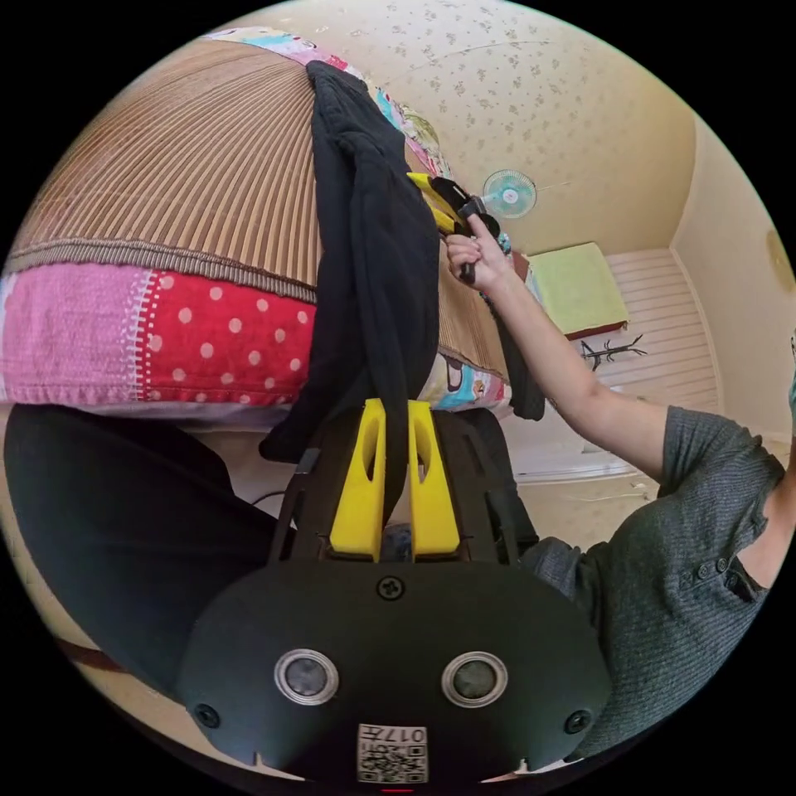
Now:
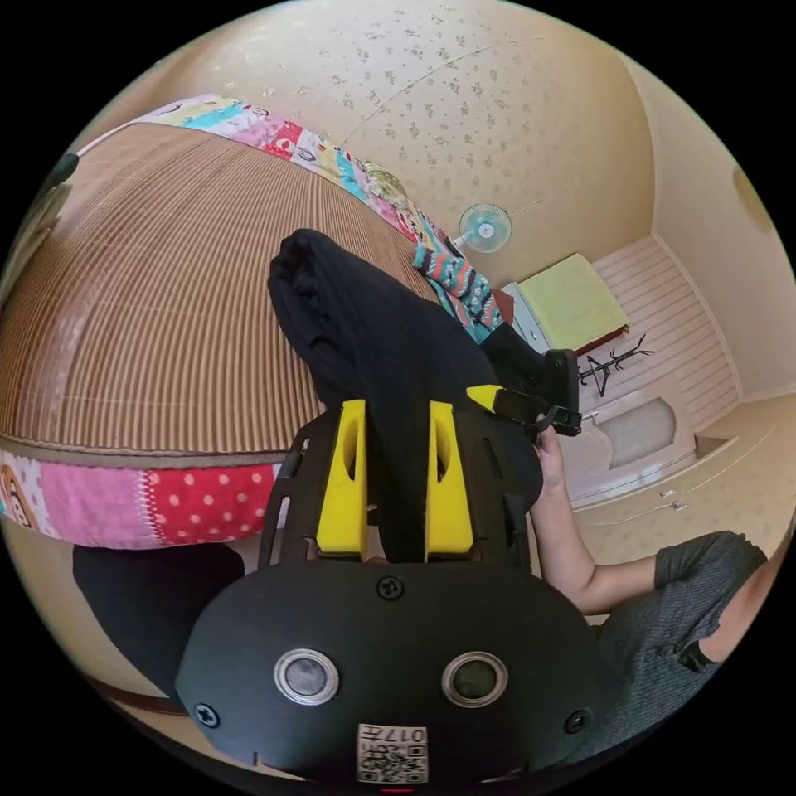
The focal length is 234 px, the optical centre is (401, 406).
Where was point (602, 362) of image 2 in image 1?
[595, 350]
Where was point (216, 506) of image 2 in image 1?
[244, 339]
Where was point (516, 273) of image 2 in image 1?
[530, 245]
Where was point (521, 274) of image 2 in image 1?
[535, 247]
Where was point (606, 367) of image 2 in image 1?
[598, 356]
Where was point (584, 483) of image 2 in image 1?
[556, 461]
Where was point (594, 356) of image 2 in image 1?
[589, 342]
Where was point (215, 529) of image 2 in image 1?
[231, 378]
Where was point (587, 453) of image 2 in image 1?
[564, 434]
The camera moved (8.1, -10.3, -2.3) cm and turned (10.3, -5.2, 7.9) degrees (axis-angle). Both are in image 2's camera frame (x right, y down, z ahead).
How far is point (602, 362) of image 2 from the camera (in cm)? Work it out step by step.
Same point in image 1: (595, 350)
Lens distortion: too large to triangulate
Depth by eye: about 219.4 cm
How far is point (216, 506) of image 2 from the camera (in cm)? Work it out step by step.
Same point in image 1: (244, 339)
Lens distortion: too large to triangulate
Depth by eye: about 17.4 cm
